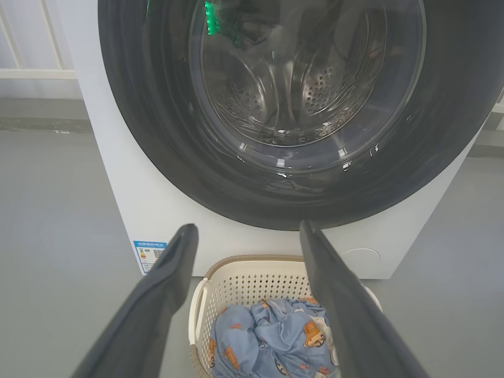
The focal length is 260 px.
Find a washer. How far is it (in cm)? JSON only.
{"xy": [285, 112], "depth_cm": 42.1}
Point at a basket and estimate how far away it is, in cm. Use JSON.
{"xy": [246, 278], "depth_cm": 51.5}
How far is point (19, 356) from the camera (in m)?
0.44
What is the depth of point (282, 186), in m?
0.40
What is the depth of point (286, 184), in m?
0.40
